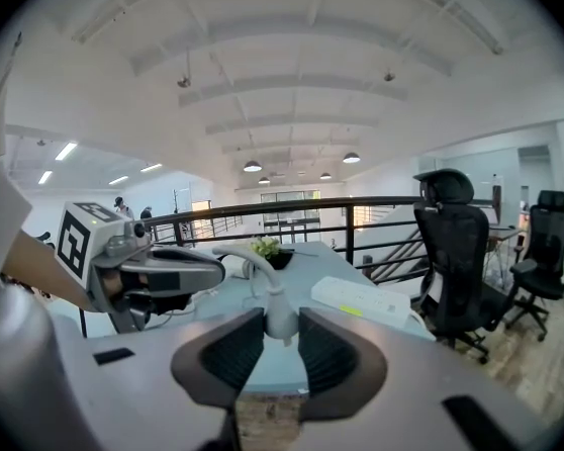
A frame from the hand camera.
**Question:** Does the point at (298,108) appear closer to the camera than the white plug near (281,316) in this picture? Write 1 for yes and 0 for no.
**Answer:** 0

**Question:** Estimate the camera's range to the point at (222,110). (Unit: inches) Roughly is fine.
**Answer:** Estimated at 135 inches.

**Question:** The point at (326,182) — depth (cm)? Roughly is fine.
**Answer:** Roughly 723 centimeters.

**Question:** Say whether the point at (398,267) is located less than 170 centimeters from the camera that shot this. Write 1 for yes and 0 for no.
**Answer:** 0

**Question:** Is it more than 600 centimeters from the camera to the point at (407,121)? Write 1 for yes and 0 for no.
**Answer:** 0

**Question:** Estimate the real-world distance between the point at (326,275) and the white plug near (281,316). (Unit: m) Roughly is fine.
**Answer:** It comes to 0.42 meters.

